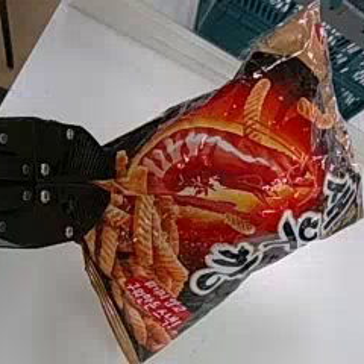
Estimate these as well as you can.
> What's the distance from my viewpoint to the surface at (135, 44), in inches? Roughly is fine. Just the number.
16
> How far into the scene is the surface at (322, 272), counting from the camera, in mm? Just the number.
384
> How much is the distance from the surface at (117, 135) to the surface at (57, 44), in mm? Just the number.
118
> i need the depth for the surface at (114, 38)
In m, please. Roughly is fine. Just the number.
0.40
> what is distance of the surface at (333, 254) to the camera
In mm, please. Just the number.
405
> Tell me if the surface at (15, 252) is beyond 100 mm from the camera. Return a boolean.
True
